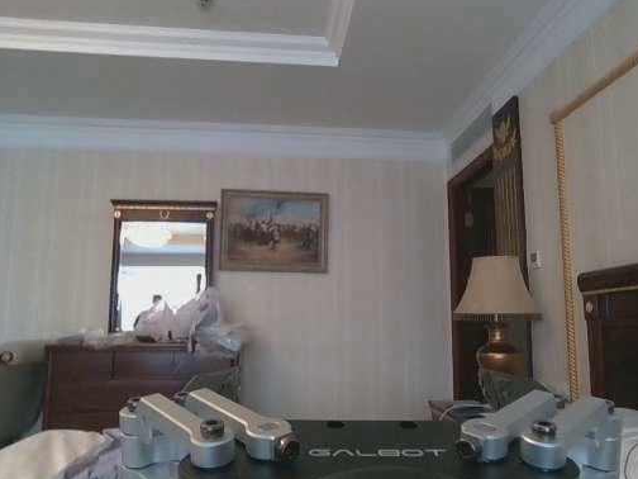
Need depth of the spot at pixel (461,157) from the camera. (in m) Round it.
The camera depth at the spot at pixel (461,157) is 3.7 m.
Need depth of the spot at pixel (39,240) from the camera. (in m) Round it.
The camera depth at the spot at pixel (39,240) is 3.6 m.
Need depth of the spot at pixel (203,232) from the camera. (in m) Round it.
The camera depth at the spot at pixel (203,232) is 3.7 m.
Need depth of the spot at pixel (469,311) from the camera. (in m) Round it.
The camera depth at the spot at pixel (469,311) is 2.4 m.
